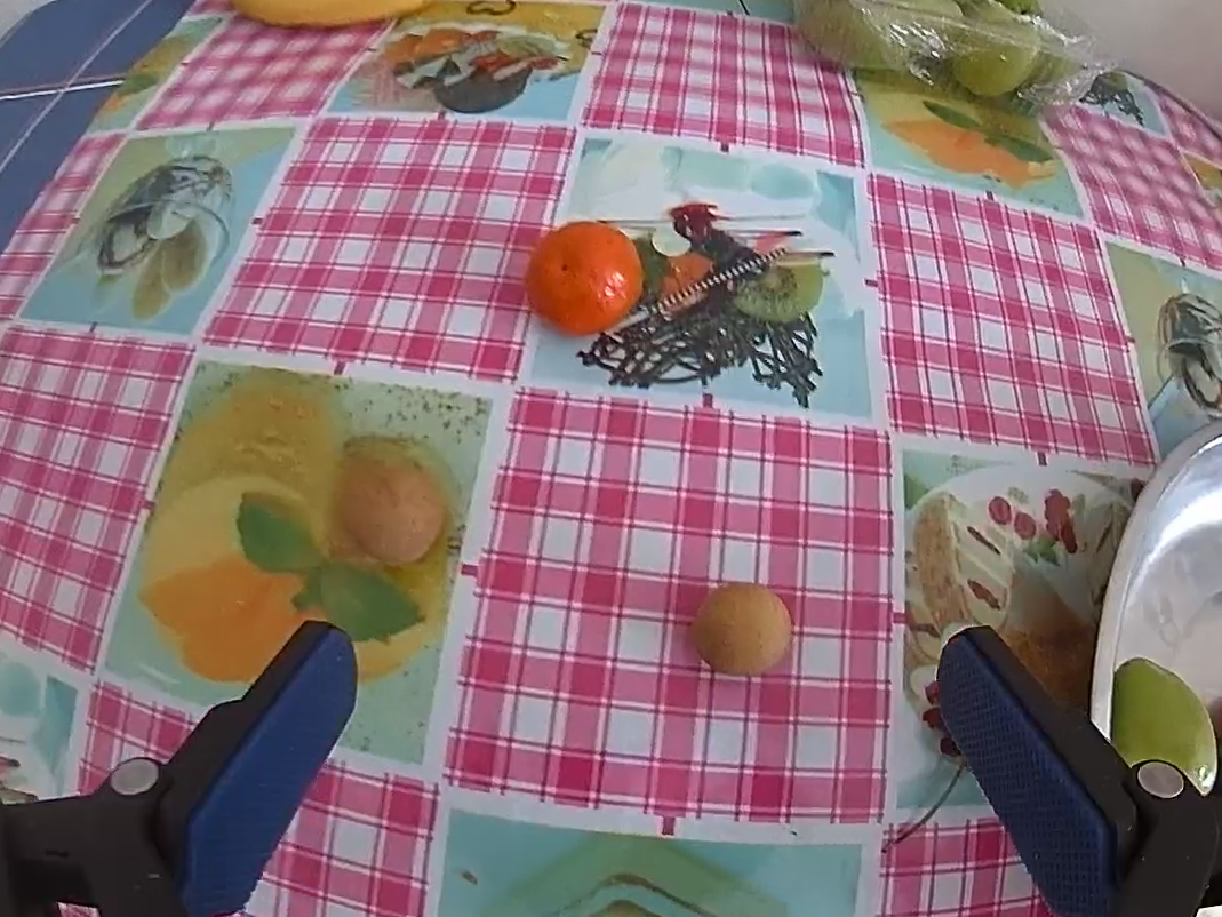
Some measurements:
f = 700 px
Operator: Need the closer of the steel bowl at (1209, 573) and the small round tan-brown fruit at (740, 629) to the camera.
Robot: the small round tan-brown fruit
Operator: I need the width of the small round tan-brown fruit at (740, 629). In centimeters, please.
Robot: 2.7 cm
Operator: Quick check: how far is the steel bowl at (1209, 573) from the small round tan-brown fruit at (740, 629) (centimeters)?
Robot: 20.2 cm
